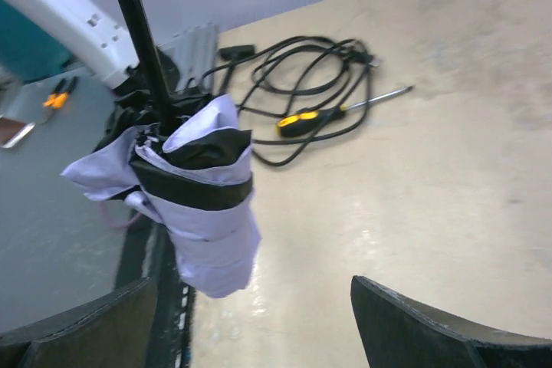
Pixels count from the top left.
To turn away from the shaft at column 143, row 54, should the wrist camera pan right or left?
1: right
2: left
Answer: 1
Which way, right or left, should you tell someone standing in front of the camera and facing it to turn so the shaft at column 143, row 54 is straight ahead?
1: left
2: right
Answer: 2
